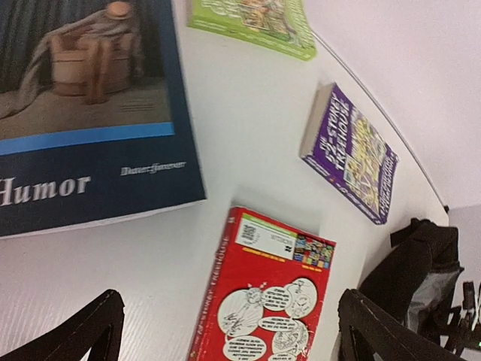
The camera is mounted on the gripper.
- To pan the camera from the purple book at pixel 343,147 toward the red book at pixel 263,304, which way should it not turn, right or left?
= right
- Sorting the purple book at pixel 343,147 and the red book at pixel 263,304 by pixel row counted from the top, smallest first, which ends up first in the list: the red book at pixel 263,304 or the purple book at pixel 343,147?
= the purple book
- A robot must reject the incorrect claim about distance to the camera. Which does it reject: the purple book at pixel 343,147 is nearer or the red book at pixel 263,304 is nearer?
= the purple book is nearer
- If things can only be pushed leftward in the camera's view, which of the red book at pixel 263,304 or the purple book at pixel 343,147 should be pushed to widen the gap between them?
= the red book
